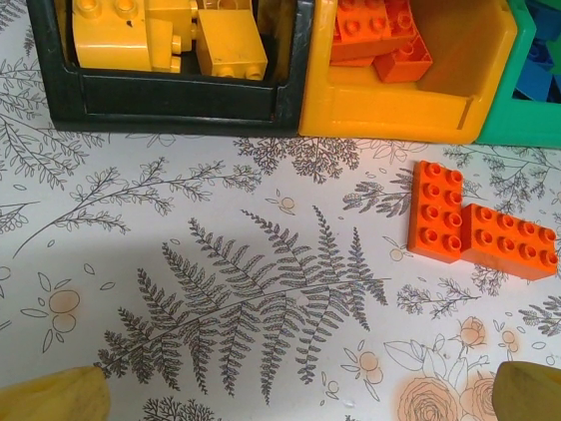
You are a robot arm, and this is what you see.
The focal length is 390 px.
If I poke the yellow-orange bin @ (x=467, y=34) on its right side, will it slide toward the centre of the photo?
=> yes
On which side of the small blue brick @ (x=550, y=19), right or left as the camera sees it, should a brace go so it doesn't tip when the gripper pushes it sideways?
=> right
